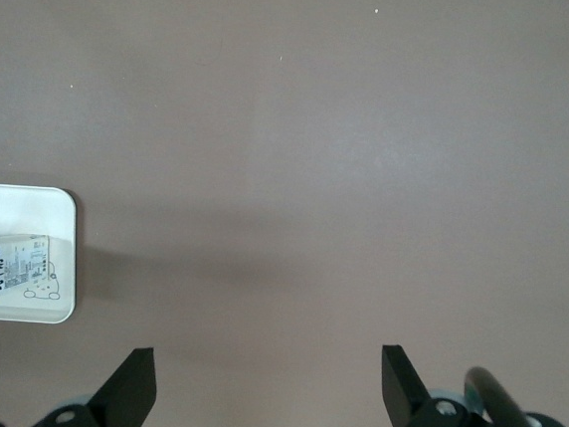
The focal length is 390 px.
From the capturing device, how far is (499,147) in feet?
1.878

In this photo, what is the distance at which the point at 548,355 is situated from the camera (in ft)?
1.966

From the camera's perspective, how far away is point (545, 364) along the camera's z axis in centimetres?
60.1

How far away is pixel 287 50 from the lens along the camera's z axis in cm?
57.6

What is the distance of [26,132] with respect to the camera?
0.610 m

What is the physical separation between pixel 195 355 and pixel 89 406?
0.552 m

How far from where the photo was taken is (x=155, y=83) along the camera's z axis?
0.591m

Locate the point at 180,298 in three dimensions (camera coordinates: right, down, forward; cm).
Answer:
(-16.7, 13.6, 62.2)

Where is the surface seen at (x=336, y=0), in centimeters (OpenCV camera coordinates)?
(7.8, -31.6, 56.5)

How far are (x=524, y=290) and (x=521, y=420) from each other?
0.593m

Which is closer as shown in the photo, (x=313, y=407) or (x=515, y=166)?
(x=515, y=166)

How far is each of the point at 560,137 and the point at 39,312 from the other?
34.00 inches

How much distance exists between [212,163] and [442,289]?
1.343ft

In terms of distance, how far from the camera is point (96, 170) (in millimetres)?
609

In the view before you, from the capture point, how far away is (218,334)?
2.050 feet

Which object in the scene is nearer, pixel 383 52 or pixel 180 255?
pixel 383 52

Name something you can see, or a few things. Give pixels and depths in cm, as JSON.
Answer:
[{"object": "milk", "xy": [14, 271], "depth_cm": 53.9}]

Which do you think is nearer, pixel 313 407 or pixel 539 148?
pixel 539 148
